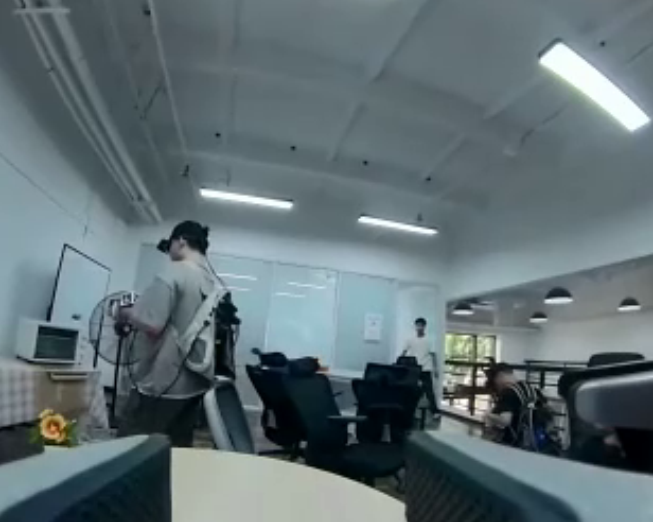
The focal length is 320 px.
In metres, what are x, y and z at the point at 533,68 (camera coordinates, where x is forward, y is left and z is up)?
(2.656, -2.036, 1.882)

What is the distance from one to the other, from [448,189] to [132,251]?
195.39 inches

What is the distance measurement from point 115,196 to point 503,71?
4.84 m

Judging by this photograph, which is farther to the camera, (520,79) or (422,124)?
(422,124)

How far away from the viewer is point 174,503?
0.52 metres

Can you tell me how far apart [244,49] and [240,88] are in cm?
52.8

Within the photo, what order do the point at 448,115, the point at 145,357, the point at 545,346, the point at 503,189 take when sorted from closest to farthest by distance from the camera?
the point at 145,357 < the point at 448,115 < the point at 503,189 < the point at 545,346

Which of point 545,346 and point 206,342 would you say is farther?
point 545,346

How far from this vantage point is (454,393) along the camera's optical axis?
5.37m

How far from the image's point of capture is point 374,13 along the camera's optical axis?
235.5 centimetres

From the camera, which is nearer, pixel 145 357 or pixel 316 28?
pixel 145 357

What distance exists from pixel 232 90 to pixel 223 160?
1.09 metres

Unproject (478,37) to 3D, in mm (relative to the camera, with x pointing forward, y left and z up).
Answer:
(2449, -1369, 1986)

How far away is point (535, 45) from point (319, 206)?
3.83 meters

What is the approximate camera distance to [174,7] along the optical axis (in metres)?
2.20

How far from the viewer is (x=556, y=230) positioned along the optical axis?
12.563 feet

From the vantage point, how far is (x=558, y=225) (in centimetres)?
380.6

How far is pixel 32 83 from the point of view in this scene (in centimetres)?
175.1

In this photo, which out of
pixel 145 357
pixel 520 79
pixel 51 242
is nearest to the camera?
pixel 145 357

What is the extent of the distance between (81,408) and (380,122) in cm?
405.4

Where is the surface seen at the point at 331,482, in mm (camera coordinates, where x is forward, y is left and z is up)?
(766, -25, -608)

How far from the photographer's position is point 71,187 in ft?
8.71

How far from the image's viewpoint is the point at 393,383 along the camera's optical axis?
2144 millimetres
